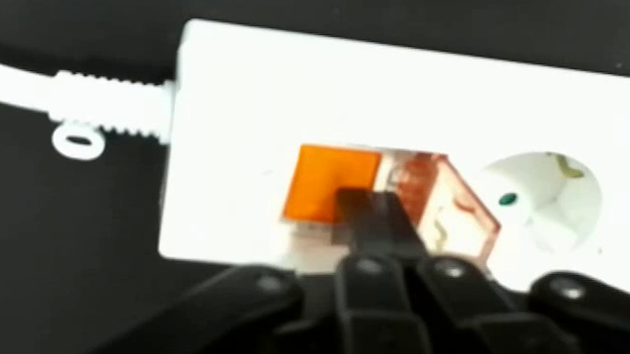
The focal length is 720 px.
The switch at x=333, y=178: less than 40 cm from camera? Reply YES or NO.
YES.

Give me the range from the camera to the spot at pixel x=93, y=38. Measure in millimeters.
Roughly 183 mm.

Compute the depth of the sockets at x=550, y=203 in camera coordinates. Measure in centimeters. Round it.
Roughly 20 cm.

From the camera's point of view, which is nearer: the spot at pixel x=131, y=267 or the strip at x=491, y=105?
The strip at x=491, y=105.

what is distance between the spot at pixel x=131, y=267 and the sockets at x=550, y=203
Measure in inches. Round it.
Roughly 5 in.

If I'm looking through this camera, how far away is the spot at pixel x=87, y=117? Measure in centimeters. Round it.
Roughly 19 cm.

